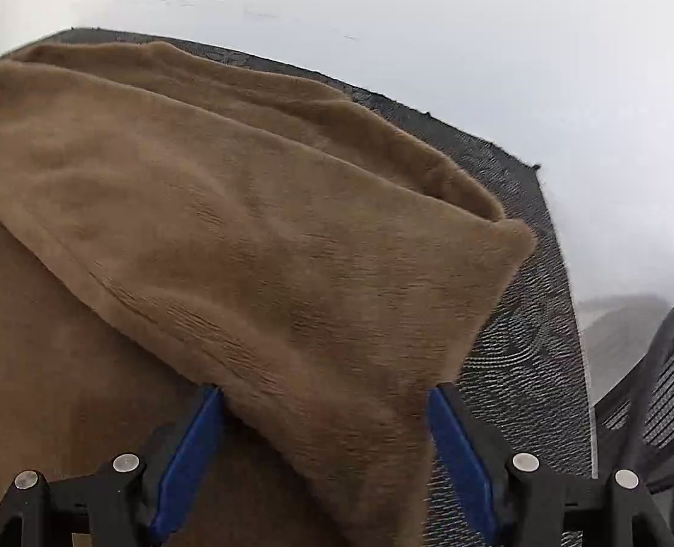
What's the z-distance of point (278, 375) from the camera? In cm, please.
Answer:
Its depth is about 11.2 centimeters.
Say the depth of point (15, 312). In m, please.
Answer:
Roughly 0.106 meters from the viewpoint.
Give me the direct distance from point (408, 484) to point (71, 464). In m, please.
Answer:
approx 0.109 meters
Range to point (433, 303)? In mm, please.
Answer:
Somewhere near 145 millimeters.
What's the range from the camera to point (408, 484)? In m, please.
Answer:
Roughly 0.103 meters.
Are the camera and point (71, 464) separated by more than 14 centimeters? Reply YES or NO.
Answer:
NO.
